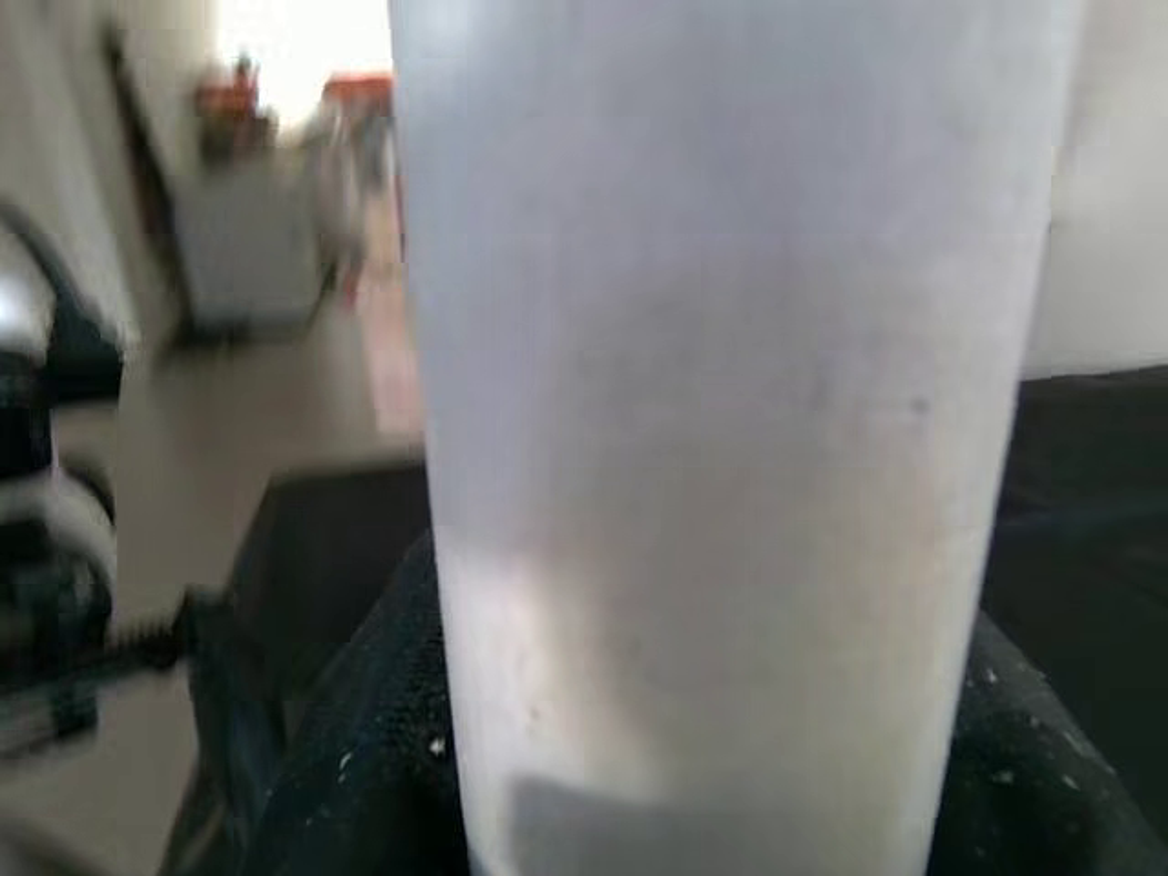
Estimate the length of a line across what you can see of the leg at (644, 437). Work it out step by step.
True size ≈ 4.8 cm
Endpoints: (427, 437), (1010, 437)
Size in pixels = 1010 − 427 = 583 px
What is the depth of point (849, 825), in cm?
5.7
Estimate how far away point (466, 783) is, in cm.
6.1
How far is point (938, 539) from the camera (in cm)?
5.9
